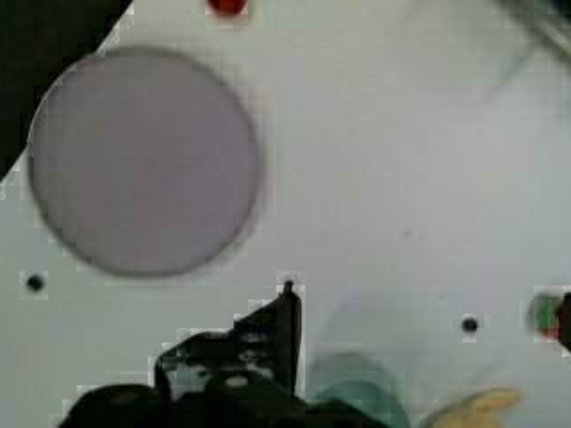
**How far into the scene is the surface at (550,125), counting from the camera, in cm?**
It's about 52.7cm away.

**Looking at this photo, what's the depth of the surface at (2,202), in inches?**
Somewhere near 21.8in.

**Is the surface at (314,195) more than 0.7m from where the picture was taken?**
No

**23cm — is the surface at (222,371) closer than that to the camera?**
Yes

